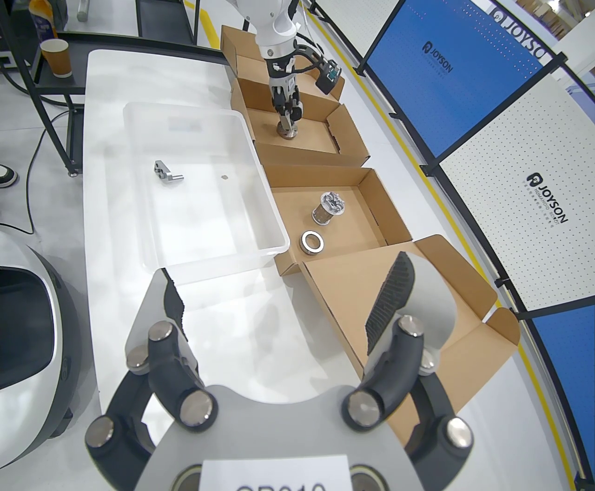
<question>Give the depth of pixel <219, 259> relative to the camera. In millimeters, please. Format: JSON</question>
<answer>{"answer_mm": 297}</answer>
<question>Determine the distance from pixel <147, 88> to pixel <322, 30>. In millimeters, please. Format: JSON</question>
<answer>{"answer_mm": 3355}</answer>
<question>Measure how far pixel <287, 382> and pixel <449, 35> are from each other. In millimeters, please. Format: JSON</question>
<answer>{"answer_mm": 2771}</answer>
<question>From this vantage point, how far off is pixel <449, 35>? In millimeters, please. Format: JSON</question>
<answer>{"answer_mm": 1719}</answer>
<question>Depth estimate for pixel <89, 283>, please. In millimeters, please. Format: JSON</question>
<answer>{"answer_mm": 294}</answer>
<question>How much extra distance from the camera does pixel <322, 30> have compared with pixel <428, 100>? In millimeters, please. Format: JSON</question>
<answer>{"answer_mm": 726}</answer>
<question>How long would a straight line from pixel <219, 259> to pixel <89, 283> be? In millimeters, please. Format: JSON</question>
<answer>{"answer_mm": 182}</answer>
